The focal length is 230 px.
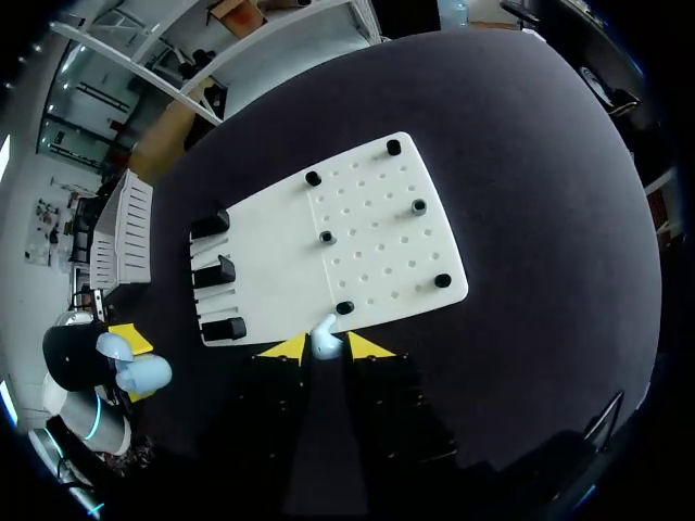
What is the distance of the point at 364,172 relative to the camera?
199 millimetres

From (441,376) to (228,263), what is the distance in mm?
226

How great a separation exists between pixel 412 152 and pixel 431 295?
0.413 feet

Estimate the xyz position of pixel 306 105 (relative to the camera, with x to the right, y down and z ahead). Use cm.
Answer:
(-3.4, -18.5, 24.4)

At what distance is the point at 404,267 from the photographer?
17.7cm

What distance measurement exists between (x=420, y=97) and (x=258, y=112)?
0.221 meters

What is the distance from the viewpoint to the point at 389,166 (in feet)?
0.627

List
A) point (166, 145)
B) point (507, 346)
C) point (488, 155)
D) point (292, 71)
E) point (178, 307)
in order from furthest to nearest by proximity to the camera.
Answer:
point (166, 145)
point (292, 71)
point (178, 307)
point (488, 155)
point (507, 346)

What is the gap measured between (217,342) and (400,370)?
0.768 feet

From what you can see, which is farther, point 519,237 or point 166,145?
point 166,145

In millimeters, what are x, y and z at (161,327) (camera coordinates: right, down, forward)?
(-296, 127, 296)

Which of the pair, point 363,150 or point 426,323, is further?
point 363,150

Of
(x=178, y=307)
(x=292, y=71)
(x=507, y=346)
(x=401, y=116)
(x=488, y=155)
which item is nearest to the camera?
(x=507, y=346)

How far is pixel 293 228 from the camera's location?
0.216 meters

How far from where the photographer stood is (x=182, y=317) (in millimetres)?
274

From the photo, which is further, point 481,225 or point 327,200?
point 327,200

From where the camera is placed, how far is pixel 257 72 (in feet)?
4.013

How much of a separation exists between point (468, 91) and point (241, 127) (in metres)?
0.305

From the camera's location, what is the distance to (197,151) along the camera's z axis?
0.319m

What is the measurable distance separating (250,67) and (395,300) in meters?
1.920

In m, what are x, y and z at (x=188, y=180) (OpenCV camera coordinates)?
(-0.242, -0.121, 0.312)

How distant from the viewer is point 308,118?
239mm

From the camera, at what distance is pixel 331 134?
0.734ft
